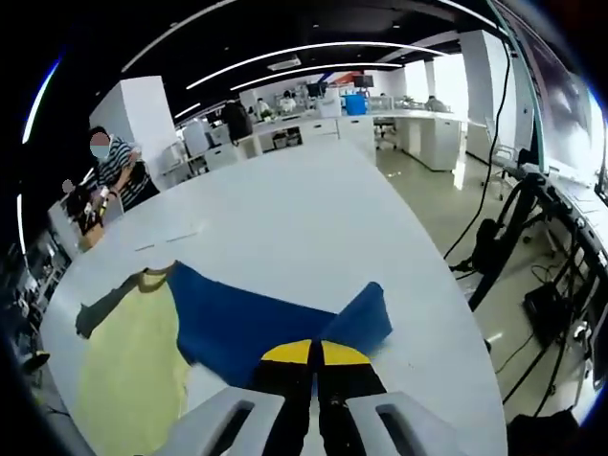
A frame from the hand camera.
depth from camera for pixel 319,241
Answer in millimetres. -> 314
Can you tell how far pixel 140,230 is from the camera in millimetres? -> 600
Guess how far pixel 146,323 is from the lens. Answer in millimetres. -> 233
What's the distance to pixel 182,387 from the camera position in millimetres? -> 147
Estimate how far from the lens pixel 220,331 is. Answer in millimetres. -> 208
